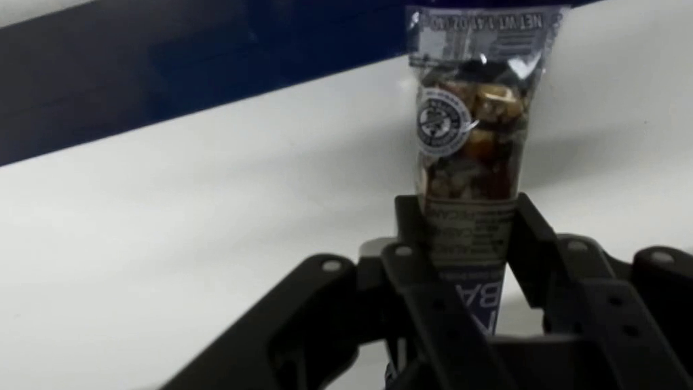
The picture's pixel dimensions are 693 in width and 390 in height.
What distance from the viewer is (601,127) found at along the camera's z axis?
18.5 centimetres

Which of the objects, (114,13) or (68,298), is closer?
(114,13)

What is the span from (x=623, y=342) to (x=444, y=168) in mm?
66

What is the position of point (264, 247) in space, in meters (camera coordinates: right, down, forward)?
(-0.035, 0.022, 0.215)

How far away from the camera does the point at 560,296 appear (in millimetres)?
114

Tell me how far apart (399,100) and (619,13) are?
0.070 meters

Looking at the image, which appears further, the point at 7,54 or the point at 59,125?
the point at 7,54

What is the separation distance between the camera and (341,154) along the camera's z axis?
0.567 ft

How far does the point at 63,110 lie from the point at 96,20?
1.53 inches

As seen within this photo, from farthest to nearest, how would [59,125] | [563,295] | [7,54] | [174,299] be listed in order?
[174,299]
[7,54]
[59,125]
[563,295]

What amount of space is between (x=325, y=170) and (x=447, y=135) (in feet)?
0.192

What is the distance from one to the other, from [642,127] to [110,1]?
206 mm

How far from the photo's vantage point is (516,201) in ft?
0.477

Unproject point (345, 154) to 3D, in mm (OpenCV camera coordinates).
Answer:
(0, -14, 173)

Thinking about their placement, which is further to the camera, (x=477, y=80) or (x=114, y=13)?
(x=114, y=13)

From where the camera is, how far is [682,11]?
14.2 cm

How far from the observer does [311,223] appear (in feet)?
0.673

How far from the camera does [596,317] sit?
0.089 m

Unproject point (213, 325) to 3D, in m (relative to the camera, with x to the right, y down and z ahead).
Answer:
(-0.071, 0.070, 0.272)

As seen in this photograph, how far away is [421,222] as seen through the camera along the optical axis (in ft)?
0.486

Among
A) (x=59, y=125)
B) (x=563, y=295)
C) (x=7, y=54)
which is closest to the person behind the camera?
(x=563, y=295)

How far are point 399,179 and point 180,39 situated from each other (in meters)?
0.091

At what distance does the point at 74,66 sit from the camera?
17.0 cm
